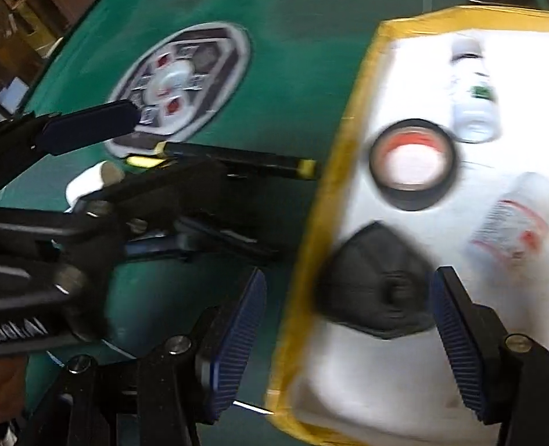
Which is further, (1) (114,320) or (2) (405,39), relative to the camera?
(1) (114,320)

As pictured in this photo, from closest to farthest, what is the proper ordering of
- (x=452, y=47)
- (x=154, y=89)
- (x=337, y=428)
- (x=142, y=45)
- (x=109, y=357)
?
(x=337, y=428) → (x=452, y=47) → (x=109, y=357) → (x=154, y=89) → (x=142, y=45)

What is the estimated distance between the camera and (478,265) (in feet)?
0.579

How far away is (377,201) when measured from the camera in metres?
0.214

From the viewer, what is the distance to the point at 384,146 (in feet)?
0.709

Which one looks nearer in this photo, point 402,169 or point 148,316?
point 402,169

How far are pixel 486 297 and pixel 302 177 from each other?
14.4 centimetres

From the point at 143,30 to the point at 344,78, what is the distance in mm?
336

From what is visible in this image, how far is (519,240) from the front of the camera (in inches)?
5.79

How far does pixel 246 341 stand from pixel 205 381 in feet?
0.074

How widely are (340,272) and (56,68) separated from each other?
24.47 inches

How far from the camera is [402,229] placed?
0.204m

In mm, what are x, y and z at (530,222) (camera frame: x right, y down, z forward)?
(126, 3, 145)

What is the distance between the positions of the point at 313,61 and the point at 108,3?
534mm

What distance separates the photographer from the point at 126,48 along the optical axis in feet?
1.414

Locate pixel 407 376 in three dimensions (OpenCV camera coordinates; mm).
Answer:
(68, 86, 173)

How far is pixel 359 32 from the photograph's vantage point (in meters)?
0.288

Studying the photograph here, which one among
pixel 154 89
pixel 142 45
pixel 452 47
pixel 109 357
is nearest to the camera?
pixel 452 47

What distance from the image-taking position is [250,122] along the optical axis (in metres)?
0.289

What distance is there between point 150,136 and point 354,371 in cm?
27.4

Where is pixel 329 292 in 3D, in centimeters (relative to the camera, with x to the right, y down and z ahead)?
(2.8, 3.8, 18.8)

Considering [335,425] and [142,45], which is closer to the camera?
[335,425]

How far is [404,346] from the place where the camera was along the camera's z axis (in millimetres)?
179
